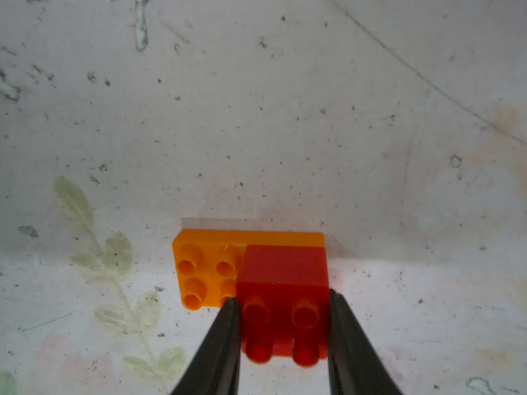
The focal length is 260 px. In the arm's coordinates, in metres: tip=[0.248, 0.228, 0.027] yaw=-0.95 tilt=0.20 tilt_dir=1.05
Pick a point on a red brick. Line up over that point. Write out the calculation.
Red brick: at (281, 277)
Where the gripper would land: (281, 310)
Offset right in the image ~ 0.000 m
Offset up in the image ~ 0.015 m
Image right, in the arm's axes = (cos(yaw), sin(yaw)) = (cos(-0.95), sin(-0.95)) = (0.582, -0.813)
Image up, in the arm's axes = (-sin(yaw), cos(yaw)) = (0.813, 0.582)
Move = offset right * image right + offset up * image up = 0.000 * (0.582, -0.813) + 0.015 * (0.813, 0.582) = (0.012, 0.009) m
Target = tip + move = (0.248, 0.228) + (0.012, 0.009) = (0.260, 0.237) m
Length of the move = sqrt(0.012**2 + 0.009**2) = 0.015 m
Lined up already (within 0.02 m)? 0.015 < 0.02, so yes
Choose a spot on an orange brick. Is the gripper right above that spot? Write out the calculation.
Orange brick: at (201, 269)
Where the gripper would land: (281, 310)
Offset right in the image ~ -0.035 m
Offset up in the image ~ 0.004 m
Image right, in the arm's axes = (cos(yaw), sin(yaw)) = (cos(-0.95), sin(-0.95)) = (0.582, -0.813)
Image up, in the arm's axes = (-sin(yaw), cos(yaw)) = (0.813, 0.582)
Move = offset right * image right + offset up * image up = -0.035 * (0.582, -0.813) + 0.004 * (0.813, 0.582) = (-0.017, 0.031) m
Target = tip + move = (0.248, 0.228) + (-0.017, 0.031) = (0.231, 0.259) m
Length of the move = sqrt((-0.017)**2 + 0.031**2) = 0.035 m
Lined up (within 0.02 m)? 0.035 >= 0.02, so no
